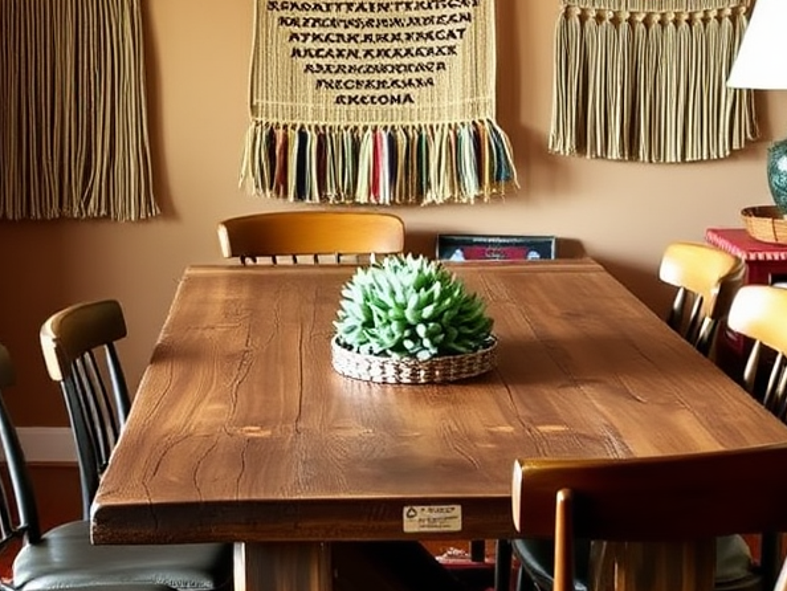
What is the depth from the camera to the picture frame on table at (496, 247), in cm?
545.3
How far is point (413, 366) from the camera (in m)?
3.00
